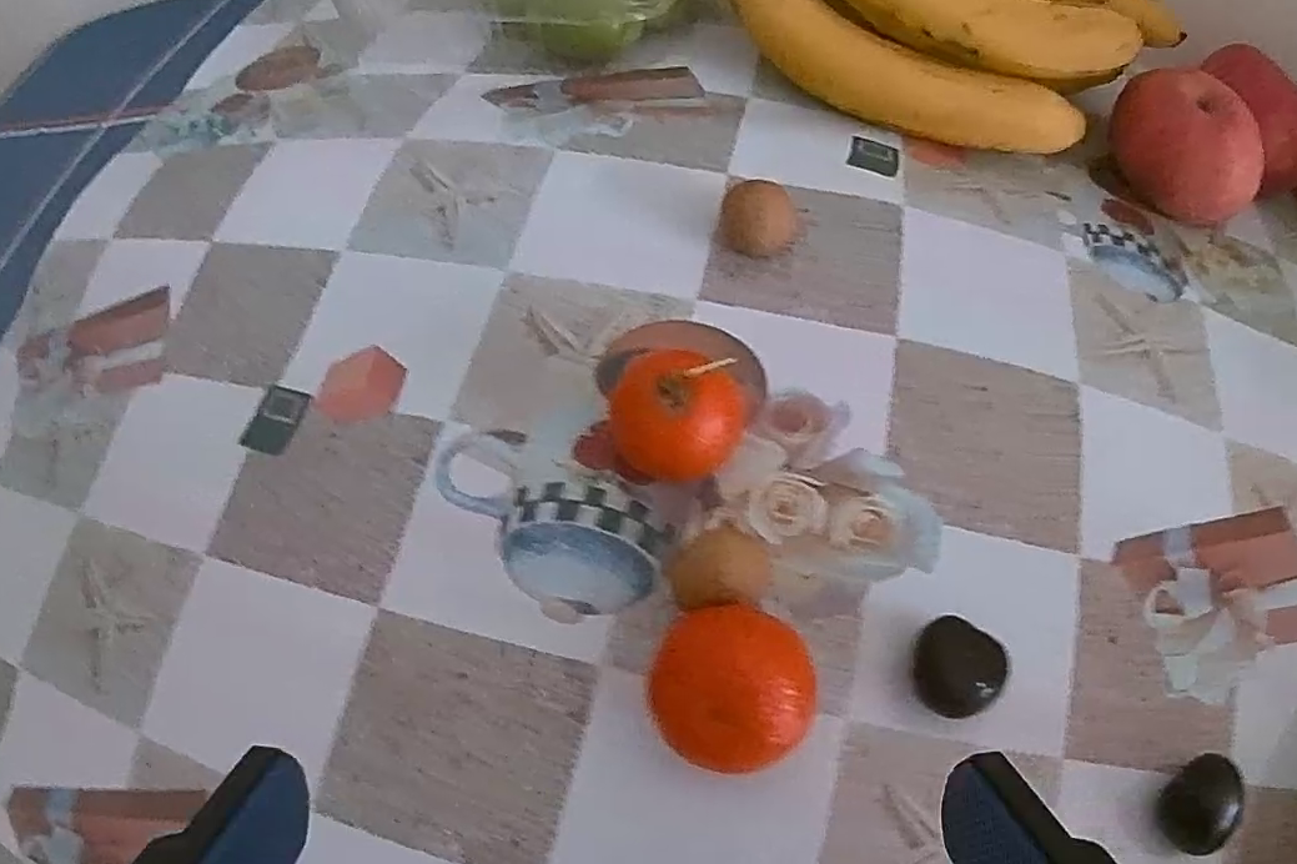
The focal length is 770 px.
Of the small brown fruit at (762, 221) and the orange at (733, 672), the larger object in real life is the orange.
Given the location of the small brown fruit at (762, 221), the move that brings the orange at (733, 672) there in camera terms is 2 cm right, 13 cm up and 7 cm forward.
